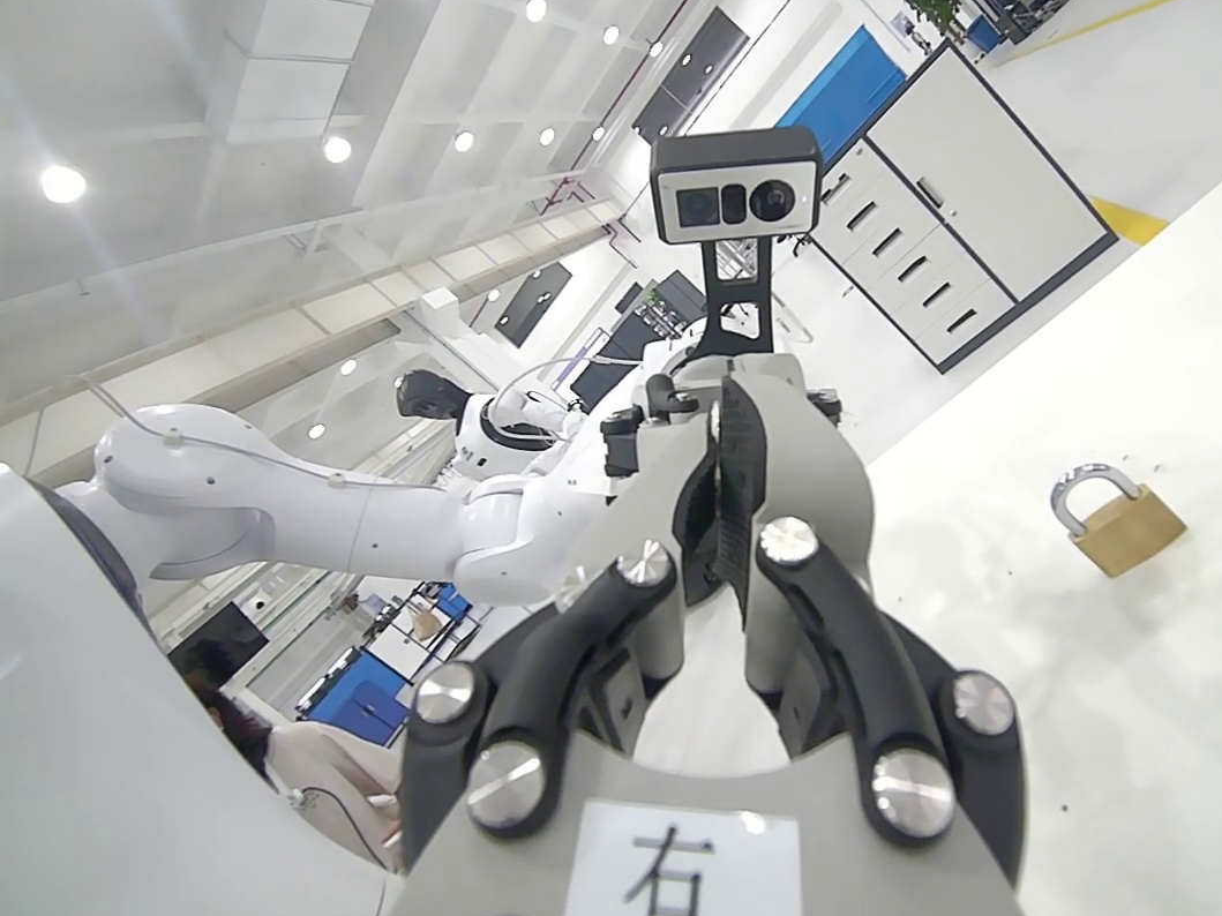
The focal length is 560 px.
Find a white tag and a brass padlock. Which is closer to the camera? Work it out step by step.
White tag: pixel (654, 877), depth ≈ 5.2 cm
Brass padlock: pixel (1137, 526), depth ≈ 26.7 cm
Compare the depths: 5.2 < 26.7
Closer to the camera: white tag
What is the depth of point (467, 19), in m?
3.667
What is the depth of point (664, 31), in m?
5.483
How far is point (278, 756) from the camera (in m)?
1.130
